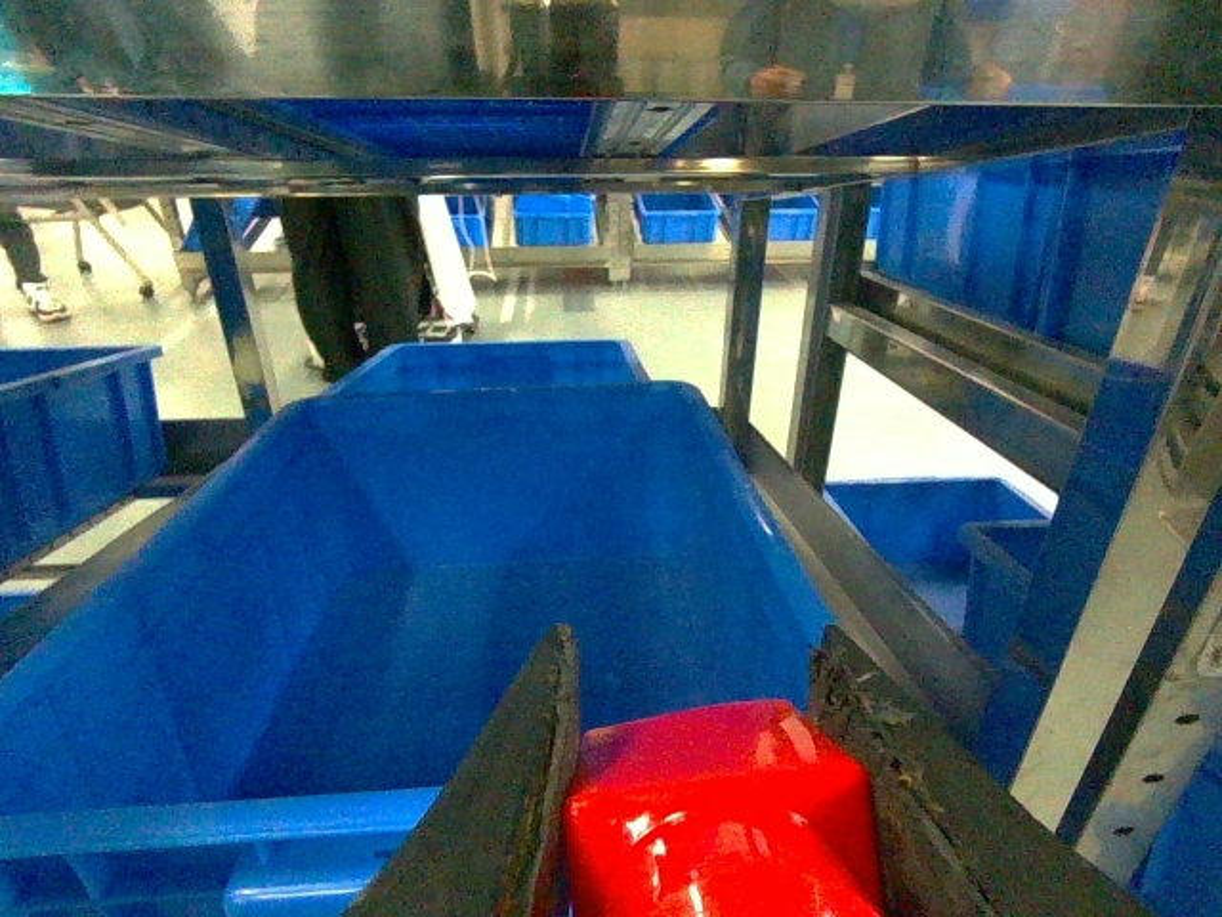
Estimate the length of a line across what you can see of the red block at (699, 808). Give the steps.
True span ≈ 3.1 cm
Opposite edges: (566, 808), (871, 808)
Span in the image = 871 - 566 = 305 px
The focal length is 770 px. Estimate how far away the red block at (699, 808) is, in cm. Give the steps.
Distance from the camera = focal length × true span / span in the image = 770 × 3.1 / 305 = 7.8 cm
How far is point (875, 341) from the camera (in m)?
0.860
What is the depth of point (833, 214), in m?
0.961
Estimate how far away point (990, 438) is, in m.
0.634
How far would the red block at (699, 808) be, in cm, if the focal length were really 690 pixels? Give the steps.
Distance from the camera = focal length × true span / span in the image = 690 × 3.1 / 305 = 7.0 cm
